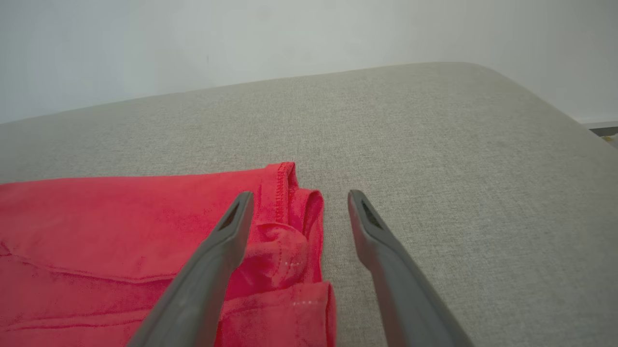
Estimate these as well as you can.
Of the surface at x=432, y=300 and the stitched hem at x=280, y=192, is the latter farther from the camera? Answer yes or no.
yes
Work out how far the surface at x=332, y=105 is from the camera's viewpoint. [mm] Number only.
267
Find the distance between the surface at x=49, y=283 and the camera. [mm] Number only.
150
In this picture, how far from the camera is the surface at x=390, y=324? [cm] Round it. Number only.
7
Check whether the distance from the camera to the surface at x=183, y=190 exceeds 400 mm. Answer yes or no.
no
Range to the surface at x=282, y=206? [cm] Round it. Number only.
15
